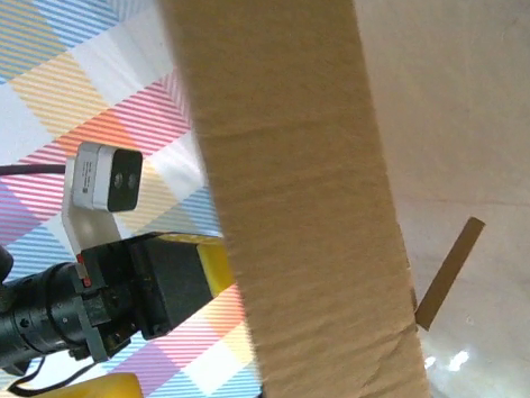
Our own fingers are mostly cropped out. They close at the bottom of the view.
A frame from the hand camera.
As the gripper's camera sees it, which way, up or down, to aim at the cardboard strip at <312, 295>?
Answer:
Up.
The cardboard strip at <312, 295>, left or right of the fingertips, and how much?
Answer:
0.5 centimeters to the left.
